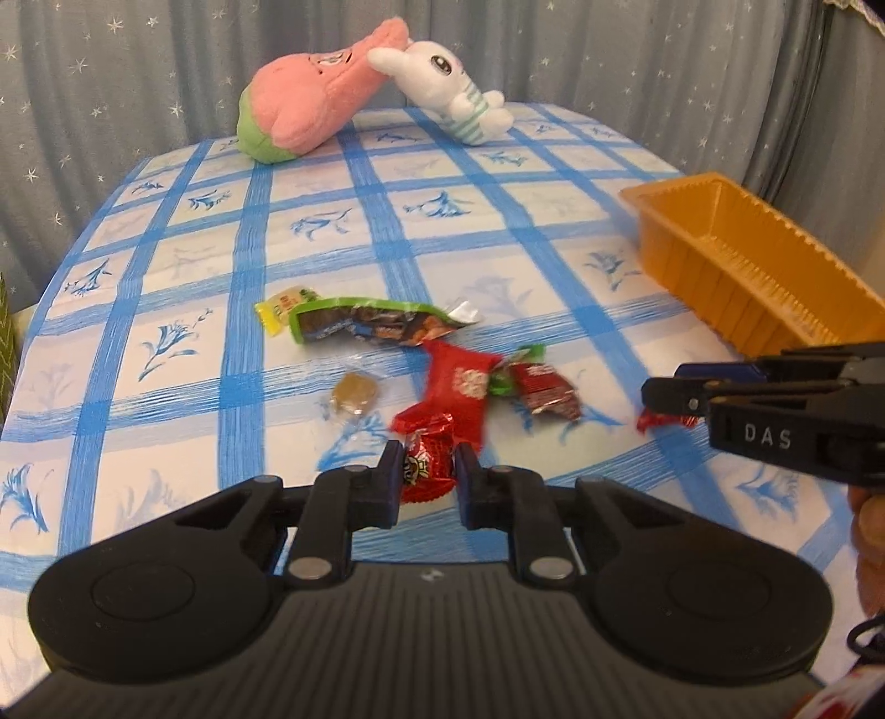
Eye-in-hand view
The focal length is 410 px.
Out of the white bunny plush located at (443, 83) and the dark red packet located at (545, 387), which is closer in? the dark red packet
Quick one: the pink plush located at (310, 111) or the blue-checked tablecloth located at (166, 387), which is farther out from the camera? the pink plush
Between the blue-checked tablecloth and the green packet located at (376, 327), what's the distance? approx. 14.4 centimeters
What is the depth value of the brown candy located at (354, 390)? approx. 22.0 centimeters
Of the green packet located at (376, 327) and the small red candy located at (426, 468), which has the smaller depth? the small red candy
